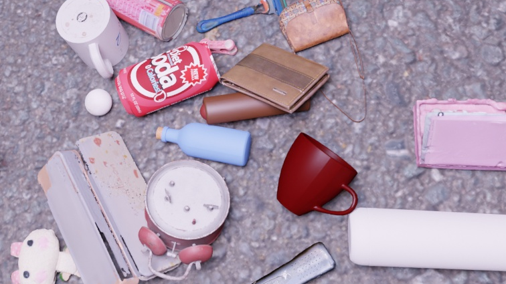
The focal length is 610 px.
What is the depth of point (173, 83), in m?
0.849
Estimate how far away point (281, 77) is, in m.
0.832
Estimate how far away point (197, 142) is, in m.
0.829
